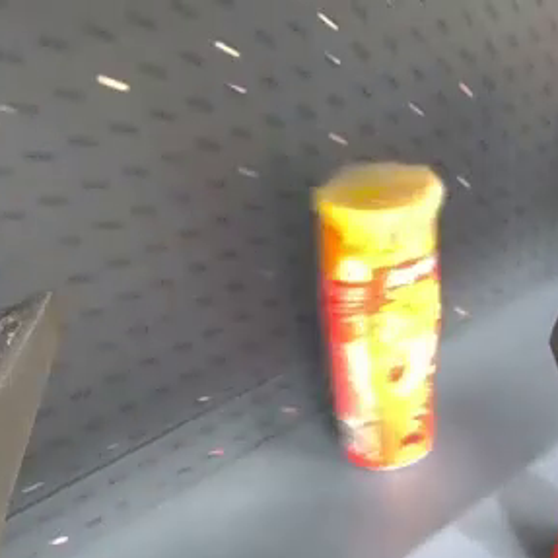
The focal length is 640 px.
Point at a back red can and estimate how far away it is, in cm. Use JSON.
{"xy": [382, 319], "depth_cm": 39.5}
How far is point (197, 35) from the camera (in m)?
0.35
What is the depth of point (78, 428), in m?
0.41
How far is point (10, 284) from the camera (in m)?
0.35
